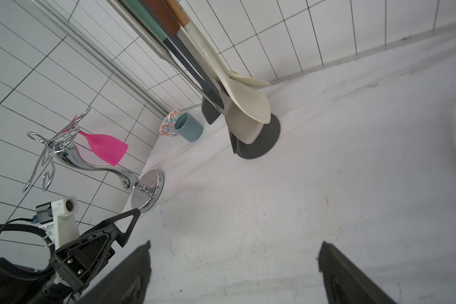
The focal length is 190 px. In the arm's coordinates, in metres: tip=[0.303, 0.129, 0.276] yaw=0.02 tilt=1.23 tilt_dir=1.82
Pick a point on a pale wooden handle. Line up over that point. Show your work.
Pale wooden handle: at (184, 19)
Spot straight below the gripper: (333, 294)
Offset right in the image ≈ -0.064 m
Offset up in the image ≈ 0.296 m
Image right, in the arm's axes = (cos(yaw), sin(yaw)) = (cos(0.02), sin(0.02)) = (1.000, 0.020)
Image up, in the arm's axes = (-sin(yaw), cos(yaw)) = (-0.020, 1.000)
Move = offset right × image right + offset up × image up = -0.064 × (1.000, 0.020) + 0.296 × (-0.020, 1.000) = (-0.070, 0.295) m
New position = tip + move = (0.303, 0.129) + (-0.070, 0.295) = (0.233, 0.424) m
Distance to move = √((-0.070)² + 0.295²) = 0.303 m
Lined up before the move (within 0.02 m)? 0.303 ≥ 0.02, so no
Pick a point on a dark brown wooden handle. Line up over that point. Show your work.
Dark brown wooden handle: at (156, 5)
Spot straight below the gripper: (333, 294)
Offset right in the image ≈ -0.080 m
Offset up in the image ≈ 0.285 m
Image right, in the arm's axes = (cos(yaw), sin(yaw)) = (cos(0.02), sin(0.02)) = (1.000, 0.020)
Image up, in the arm's axes = (-sin(yaw), cos(yaw)) = (-0.020, 1.000)
Move = offset right × image right + offset up × image up = -0.080 × (1.000, 0.020) + 0.285 × (-0.020, 1.000) = (-0.086, 0.283) m
New position = tip + move = (0.303, 0.129) + (-0.086, 0.283) = (0.217, 0.412) m
Distance to move = √((-0.086)² + 0.283²) = 0.296 m
Lined up before the move (within 0.02 m)? 0.296 ≥ 0.02, so no
